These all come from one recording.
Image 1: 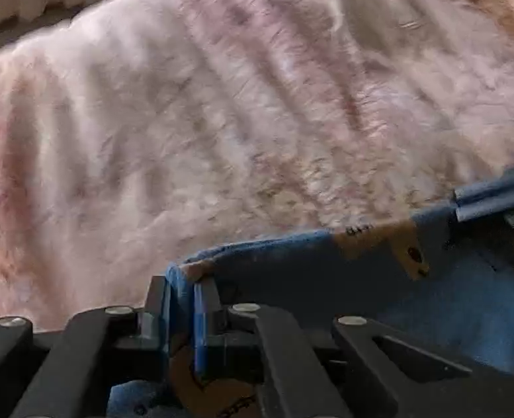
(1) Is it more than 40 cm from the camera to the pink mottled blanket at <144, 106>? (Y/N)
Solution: N
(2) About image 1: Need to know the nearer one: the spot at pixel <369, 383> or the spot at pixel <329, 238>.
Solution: Pretty sure it's the spot at pixel <369, 383>.
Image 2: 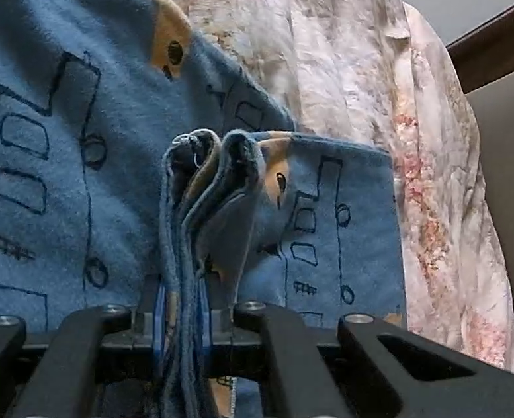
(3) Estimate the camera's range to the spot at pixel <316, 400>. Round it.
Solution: Roughly 7 cm from the viewpoint.
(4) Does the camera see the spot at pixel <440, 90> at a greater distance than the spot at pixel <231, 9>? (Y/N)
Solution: Y
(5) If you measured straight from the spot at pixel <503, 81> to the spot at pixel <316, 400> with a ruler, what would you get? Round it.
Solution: About 93 cm apart.
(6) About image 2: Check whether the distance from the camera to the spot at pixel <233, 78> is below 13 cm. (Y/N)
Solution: N
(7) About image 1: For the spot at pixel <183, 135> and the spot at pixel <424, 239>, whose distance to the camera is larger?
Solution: The spot at pixel <183, 135> lies farther out.
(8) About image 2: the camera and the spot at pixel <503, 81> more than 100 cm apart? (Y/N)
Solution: N
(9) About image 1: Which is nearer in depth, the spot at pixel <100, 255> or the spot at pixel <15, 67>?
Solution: Pretty sure it's the spot at pixel <100, 255>.
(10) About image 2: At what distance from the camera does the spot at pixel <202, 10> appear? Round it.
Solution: 20 cm.
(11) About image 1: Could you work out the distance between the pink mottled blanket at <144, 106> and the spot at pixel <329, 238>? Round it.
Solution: roughly 13 cm
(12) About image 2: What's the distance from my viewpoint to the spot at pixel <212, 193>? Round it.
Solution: The depth is 15 cm.
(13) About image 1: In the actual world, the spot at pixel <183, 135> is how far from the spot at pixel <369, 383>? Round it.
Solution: ~20 cm
